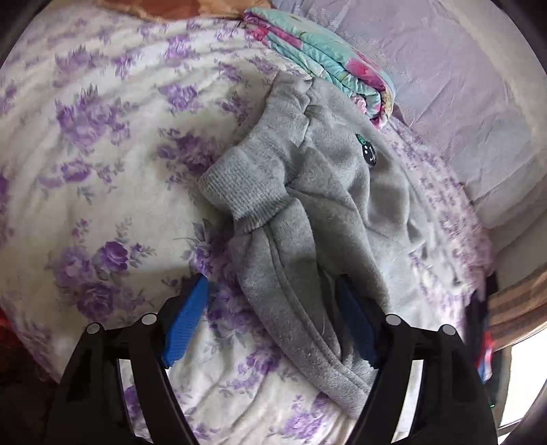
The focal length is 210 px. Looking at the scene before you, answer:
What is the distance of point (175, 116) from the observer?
0.138 m

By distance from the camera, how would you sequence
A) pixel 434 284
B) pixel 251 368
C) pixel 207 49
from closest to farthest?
pixel 251 368
pixel 207 49
pixel 434 284

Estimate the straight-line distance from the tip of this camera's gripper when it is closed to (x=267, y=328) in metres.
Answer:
0.036

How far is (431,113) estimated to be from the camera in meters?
0.565

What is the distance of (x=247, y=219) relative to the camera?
0.111 meters

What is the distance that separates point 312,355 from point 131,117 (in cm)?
19.2

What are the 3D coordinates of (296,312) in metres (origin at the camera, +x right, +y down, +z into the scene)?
(0.012, 0.044, 0.098)

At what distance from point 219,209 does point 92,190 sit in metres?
0.076

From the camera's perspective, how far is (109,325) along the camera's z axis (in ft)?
0.215

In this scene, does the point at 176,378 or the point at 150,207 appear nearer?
the point at 176,378

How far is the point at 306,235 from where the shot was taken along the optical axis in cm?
11.3

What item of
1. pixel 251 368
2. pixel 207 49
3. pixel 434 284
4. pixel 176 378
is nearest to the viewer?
pixel 176 378

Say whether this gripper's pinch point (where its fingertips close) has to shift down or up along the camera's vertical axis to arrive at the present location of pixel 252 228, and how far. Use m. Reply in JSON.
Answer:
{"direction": "up", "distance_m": 0.033}

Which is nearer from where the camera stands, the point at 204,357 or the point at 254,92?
the point at 204,357

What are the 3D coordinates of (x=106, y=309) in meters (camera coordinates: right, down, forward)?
(-0.075, 0.038, 0.067)

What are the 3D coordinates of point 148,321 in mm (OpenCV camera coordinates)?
(-49, 38, 66)

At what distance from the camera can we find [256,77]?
0.243 metres

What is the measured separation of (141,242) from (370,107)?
1.578 ft

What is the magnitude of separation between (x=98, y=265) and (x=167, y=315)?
43 millimetres

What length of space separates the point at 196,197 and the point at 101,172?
2.46 inches

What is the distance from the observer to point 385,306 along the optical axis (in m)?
0.093

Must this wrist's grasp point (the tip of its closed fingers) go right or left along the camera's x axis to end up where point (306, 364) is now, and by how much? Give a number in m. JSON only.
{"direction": "right", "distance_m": 0.019}

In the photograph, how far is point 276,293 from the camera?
0.102 m

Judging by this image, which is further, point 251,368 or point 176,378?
point 251,368

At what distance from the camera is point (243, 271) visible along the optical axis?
0.104 metres

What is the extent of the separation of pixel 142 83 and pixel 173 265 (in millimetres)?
168

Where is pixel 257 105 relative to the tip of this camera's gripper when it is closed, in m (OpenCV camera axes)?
(-0.016, -0.166, 0.075)
